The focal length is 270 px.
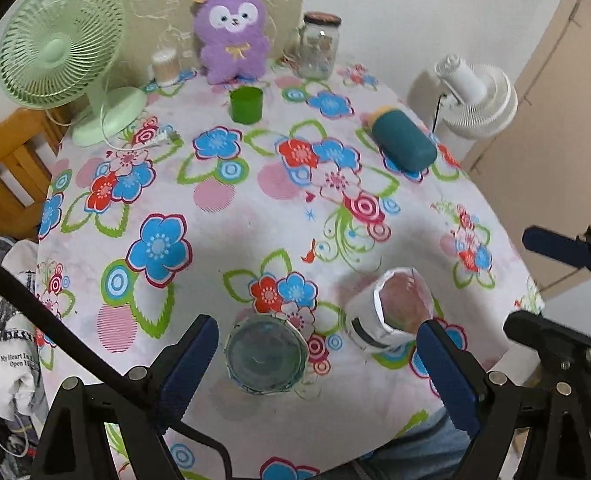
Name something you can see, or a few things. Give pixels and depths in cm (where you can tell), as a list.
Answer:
- white paper cup [393,312]: 20.2 cm
- teal-topped cup [265,355]: 17.9 cm
- glass jar [318,46]
- green cup [246,104]: 36.3 cm
- teal bottle [402,144]: 35.2 cm
- green fan [62,41]

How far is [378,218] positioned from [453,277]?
12.6cm

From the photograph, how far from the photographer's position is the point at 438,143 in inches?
16.96

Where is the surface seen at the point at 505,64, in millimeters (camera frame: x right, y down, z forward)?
(883, -777, 697)

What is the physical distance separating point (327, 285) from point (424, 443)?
0.325m

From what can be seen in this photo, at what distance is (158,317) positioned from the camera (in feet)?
0.816

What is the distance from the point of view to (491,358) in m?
0.247

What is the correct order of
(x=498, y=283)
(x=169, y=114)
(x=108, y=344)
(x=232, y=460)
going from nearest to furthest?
(x=232, y=460)
(x=108, y=344)
(x=498, y=283)
(x=169, y=114)

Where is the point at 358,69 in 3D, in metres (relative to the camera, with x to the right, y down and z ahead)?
(0.143, -0.413, 0.540)

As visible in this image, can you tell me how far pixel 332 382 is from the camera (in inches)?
9.23

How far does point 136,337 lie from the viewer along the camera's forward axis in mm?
235

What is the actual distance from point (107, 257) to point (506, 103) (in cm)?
95.5

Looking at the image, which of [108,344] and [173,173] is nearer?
[108,344]

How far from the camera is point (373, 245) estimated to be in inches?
12.21

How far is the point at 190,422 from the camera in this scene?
20.2 cm

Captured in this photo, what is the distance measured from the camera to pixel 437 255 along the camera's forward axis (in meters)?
0.312

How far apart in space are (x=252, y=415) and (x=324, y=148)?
0.356 metres

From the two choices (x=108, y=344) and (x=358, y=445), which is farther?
(x=108, y=344)
